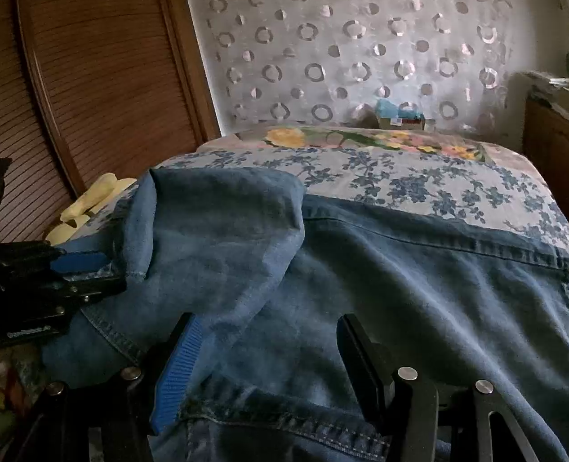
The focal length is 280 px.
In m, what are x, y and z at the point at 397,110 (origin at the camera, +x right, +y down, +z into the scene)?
(0.802, -0.856, 1.758)

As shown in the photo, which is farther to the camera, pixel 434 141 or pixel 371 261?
pixel 434 141

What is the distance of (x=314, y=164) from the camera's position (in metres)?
0.425

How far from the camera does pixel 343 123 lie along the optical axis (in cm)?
205.0

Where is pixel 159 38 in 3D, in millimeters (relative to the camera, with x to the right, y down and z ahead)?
(-534, -883, 963)

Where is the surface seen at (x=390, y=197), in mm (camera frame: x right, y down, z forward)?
(123, -40, 310)

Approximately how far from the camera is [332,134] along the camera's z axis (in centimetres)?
133.5

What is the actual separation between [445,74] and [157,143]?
1876 millimetres

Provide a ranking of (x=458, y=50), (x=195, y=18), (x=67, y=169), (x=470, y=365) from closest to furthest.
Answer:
(x=470, y=365) < (x=67, y=169) < (x=458, y=50) < (x=195, y=18)

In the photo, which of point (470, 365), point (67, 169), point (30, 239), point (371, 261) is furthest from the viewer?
point (67, 169)

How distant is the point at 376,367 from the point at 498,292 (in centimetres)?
15.8

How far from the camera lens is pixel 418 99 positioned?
172.9cm

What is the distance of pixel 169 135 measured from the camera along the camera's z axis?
114.1cm

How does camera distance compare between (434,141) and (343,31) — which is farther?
(343,31)

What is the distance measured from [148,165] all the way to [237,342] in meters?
1.074

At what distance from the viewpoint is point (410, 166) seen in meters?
0.374

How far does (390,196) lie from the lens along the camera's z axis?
1.024 feet

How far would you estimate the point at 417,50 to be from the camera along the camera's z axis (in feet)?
4.975

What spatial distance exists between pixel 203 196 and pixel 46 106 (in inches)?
29.18

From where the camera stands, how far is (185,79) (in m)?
1.165

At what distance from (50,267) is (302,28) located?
7.034ft

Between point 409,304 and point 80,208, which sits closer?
point 409,304

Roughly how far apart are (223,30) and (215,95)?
23.31 inches
